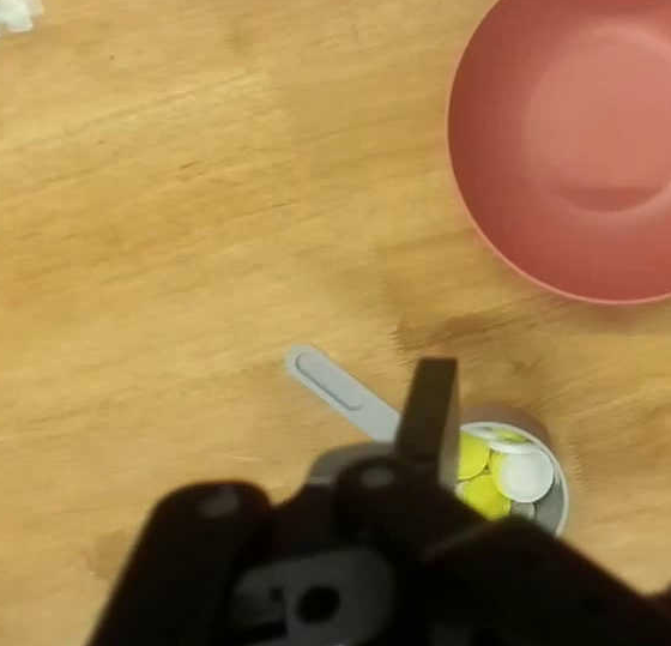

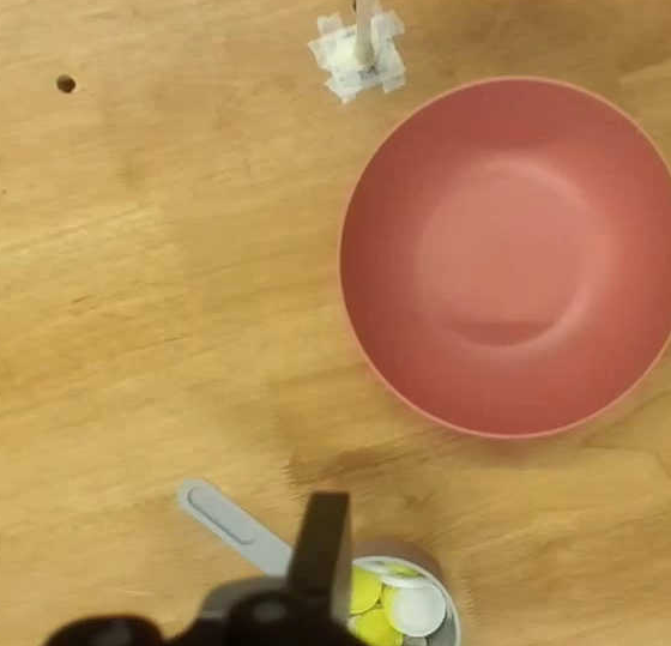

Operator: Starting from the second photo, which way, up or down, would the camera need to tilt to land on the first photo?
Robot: Down.
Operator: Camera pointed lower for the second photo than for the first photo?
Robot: No.
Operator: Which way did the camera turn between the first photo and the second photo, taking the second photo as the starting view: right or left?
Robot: Left.
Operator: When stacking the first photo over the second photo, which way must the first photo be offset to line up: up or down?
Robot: Down.
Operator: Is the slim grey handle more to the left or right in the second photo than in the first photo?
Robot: Left.
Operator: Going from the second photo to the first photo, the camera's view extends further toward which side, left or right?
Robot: Left.
